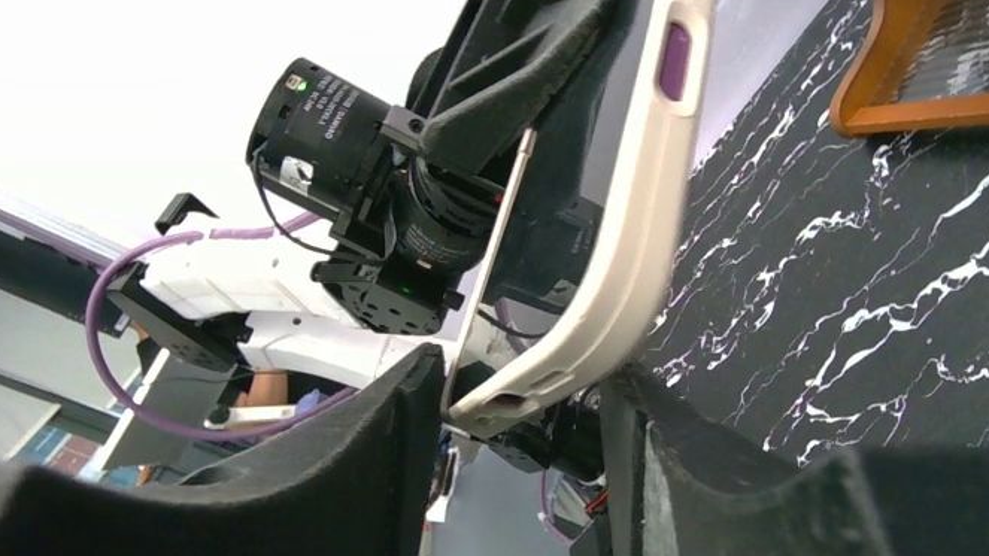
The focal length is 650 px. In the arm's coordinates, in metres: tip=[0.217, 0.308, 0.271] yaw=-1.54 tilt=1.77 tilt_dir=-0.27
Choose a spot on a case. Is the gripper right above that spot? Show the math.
Case: pixel (651, 172)
Spot straight below the gripper: below the image
Error right in the image: about 0.057 m
Error up in the image: about -0.027 m, after correcting for the viewing angle (in raw pixels, the point is above the landing spot)
Image right, in the arm's axes = (cos(yaw), sin(yaw)) = (cos(-1.54), sin(-1.54)) = (0.031, -1.000)
Image up, in the arm's axes = (-sin(yaw), cos(yaw)) = (1.000, 0.031)
Move = error right * image right + error up * image up = 0.057 * (0.031, -1.000) + (-0.027) * (1.000, 0.031) = (-0.025, -0.058) m
Goal = tip + move = (0.217, 0.308) + (-0.025, -0.058) = (0.192, 0.250) m
Length of the move = sqrt((-0.025)^2 + (-0.058)^2) = 0.063 m
Lined up (within 0.02 m)? 0.063 >= 0.02, so no
